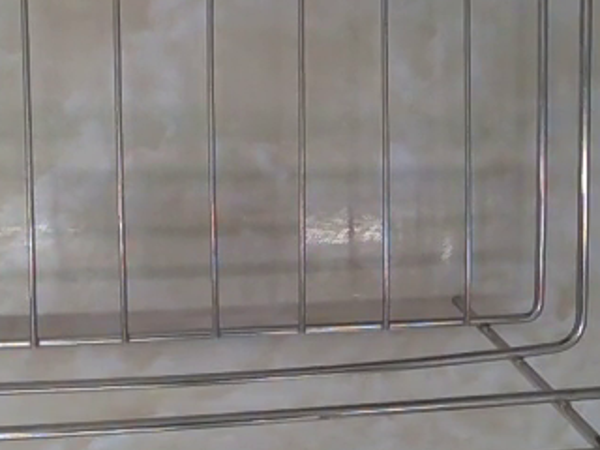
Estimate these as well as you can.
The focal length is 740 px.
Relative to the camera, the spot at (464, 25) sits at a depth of 28.1 cm.
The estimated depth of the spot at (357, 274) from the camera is 28.4 cm.
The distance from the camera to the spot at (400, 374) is 29.2 cm.
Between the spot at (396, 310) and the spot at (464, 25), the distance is 11.3 cm.
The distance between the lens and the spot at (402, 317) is 28.9 cm.
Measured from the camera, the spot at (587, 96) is 29.2 cm away.
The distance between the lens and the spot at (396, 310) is 28.8 cm.
